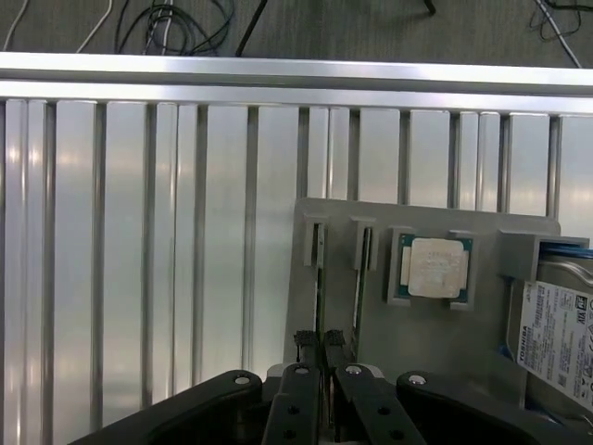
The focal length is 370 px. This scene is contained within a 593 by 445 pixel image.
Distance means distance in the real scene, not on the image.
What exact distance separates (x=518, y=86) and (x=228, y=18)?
1.08 m

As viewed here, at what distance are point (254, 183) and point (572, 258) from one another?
0.22 metres

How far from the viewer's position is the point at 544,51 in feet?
3.73

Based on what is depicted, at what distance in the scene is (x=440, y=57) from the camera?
1126 millimetres

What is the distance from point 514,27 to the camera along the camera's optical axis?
1.13 m

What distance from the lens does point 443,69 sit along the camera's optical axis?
0.939 feet

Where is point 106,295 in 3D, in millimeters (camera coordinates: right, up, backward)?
(-149, -54, -286)

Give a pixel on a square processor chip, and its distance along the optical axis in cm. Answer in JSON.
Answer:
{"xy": [435, 269], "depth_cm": 26.6}

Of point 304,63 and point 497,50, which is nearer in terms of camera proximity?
point 304,63

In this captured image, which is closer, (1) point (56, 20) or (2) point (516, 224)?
(2) point (516, 224)

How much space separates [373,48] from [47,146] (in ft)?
3.50

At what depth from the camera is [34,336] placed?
28.6cm

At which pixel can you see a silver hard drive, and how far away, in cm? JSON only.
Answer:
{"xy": [556, 337], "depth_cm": 22.2}

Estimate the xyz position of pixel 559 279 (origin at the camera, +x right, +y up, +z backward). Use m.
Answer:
(0.165, -0.033, -0.226)

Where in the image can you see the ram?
[321,278]

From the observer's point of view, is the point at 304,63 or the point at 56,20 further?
the point at 56,20

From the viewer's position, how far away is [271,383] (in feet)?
0.34

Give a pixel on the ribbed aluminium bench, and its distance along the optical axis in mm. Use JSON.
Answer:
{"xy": [140, 232], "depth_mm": 285}

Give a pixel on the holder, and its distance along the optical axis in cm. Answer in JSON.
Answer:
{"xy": [417, 343], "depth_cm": 28.1}

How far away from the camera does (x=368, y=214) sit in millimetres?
279

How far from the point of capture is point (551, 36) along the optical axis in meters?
1.14

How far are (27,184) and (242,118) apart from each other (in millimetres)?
179
